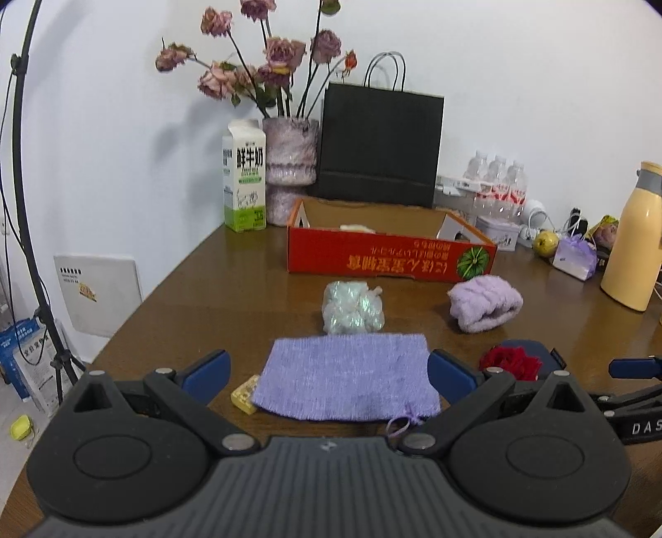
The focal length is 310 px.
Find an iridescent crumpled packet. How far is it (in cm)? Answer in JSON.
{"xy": [353, 306], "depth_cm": 28.5}
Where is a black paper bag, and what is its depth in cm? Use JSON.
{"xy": [379, 145], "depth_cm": 60.3}
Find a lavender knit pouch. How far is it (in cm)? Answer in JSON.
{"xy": [346, 375], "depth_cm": 24.5}
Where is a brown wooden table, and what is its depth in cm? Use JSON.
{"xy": [232, 298], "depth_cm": 37.4}
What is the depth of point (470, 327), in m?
0.324
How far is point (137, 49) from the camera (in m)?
0.556
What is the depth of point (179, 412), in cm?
6.8
